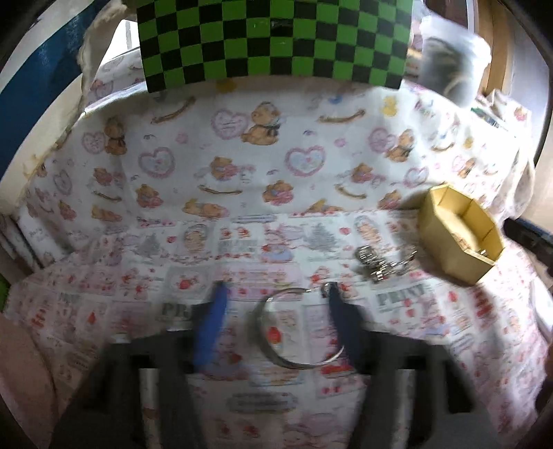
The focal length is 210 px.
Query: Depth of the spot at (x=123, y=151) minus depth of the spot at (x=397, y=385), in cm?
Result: 9.8 centimeters.
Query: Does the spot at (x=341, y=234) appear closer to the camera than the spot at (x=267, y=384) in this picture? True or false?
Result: False.
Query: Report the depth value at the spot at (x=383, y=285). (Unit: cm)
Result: 16.3 centimeters.
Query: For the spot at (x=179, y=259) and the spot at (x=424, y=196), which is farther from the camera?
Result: The spot at (x=424, y=196).
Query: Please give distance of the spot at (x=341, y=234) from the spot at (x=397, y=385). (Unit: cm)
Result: 16.6 centimeters.
